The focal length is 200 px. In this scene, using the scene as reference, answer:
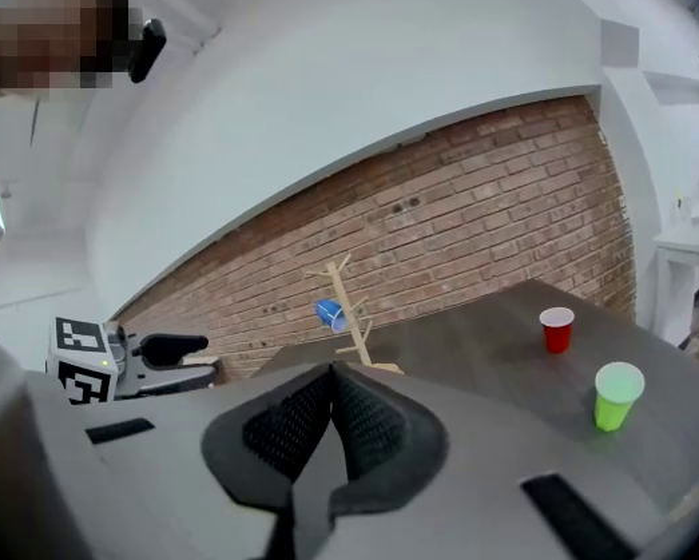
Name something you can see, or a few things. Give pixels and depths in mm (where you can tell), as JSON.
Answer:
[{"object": "green cup", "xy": [618, 396]}, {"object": "red cup", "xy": [555, 329]}, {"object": "tree", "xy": [354, 321], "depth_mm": 490}]

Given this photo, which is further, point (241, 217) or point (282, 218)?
point (282, 218)

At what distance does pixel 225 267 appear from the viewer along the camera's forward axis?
3.494ft

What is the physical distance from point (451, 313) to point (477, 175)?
0.556 metres

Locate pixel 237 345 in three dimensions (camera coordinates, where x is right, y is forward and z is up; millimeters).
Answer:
(-716, 1167, -435)

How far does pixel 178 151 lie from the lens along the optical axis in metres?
0.832

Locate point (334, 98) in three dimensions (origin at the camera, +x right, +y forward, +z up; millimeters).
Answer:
(-44, 602, 695)

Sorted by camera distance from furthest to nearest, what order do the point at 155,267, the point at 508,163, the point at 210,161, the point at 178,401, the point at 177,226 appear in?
the point at 155,267 > the point at 177,226 > the point at 210,161 > the point at 508,163 > the point at 178,401

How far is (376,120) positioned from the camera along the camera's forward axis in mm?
596

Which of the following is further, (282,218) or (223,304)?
(223,304)

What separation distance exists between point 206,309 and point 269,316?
0.550 m

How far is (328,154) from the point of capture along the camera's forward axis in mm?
661

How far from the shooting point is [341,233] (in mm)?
858

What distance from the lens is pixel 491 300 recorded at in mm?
714

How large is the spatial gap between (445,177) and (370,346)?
28.51 inches

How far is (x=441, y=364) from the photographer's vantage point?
19.88 inches

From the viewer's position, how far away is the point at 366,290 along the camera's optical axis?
883mm

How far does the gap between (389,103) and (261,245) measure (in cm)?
85.6
